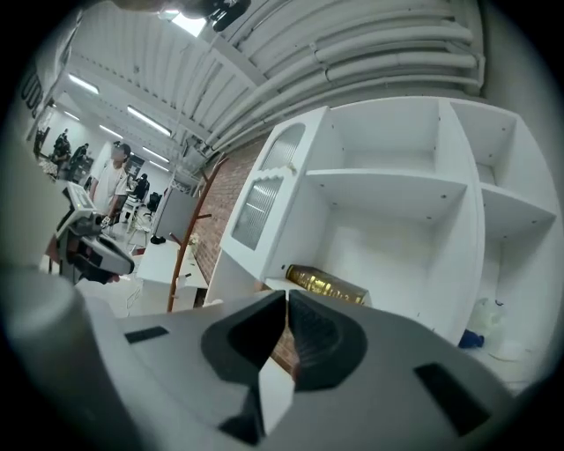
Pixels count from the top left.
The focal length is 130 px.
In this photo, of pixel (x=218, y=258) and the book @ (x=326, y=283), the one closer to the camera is the book @ (x=326, y=283).
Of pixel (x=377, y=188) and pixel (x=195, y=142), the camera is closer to pixel (x=377, y=188).
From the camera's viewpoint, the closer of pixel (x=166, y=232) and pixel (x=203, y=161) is pixel (x=166, y=232).
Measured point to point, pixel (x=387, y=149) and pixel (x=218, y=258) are 85.9 centimeters apart.
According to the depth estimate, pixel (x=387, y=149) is 44.1 centimeters from the camera.
